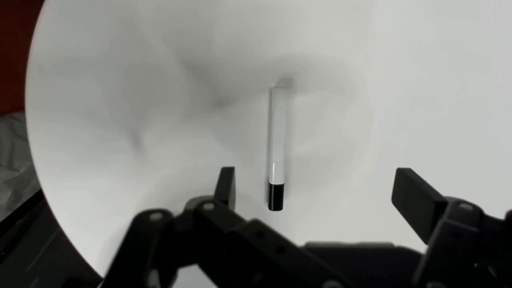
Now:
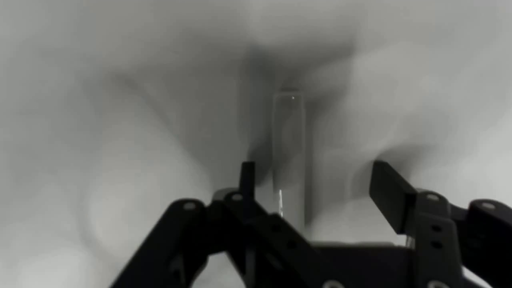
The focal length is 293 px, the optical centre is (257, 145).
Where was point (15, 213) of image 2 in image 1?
[119, 151]
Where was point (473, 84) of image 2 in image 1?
[361, 87]
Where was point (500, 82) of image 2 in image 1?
[372, 86]
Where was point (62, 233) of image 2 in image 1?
[146, 162]
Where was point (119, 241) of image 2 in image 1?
[179, 166]
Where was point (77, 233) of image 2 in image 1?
[155, 162]
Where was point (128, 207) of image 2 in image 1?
[186, 147]
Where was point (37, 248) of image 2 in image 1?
[129, 171]
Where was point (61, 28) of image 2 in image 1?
[160, 50]
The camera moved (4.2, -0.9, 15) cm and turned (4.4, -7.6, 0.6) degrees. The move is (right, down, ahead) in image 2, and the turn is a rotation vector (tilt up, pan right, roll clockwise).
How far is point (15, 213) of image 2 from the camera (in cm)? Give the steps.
Match in image 1: (119, 151)
Lens distortion: small
Without the rotation = (119, 151) rotated by (-4.4, 7.6, -0.6) degrees = (164, 174)
Parallax in x = 164 - 15 = 149 px
Pixels from centre = 164 - 257 = -93 px
Depth = (focal length × move right - pixels from centre × move ahead) / parallax = (293 × 4.2 - (-93) × 15) / 149 = (1230.6 - (-1395)) / 149 = 2625.6 / 149 = 17.6 cm
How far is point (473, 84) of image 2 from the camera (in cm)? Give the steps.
Match in image 1: (361, 87)
Lens distortion: small
Without the rotation = (361, 87) rotated by (-4.4, 7.6, -0.6) degrees = (405, 106)
Parallax in x = 405 - 473 = -68 px
Pixels from centre = 405 - 257 = 148 px
Depth = (focal length × move right - pixels from centre × move ahead) / parallax = (293 × 4.2 - 148 × 15) / (-68) = (1230.6 - 2220) / (-68) = -989.4 / (-68) = 14.5 cm
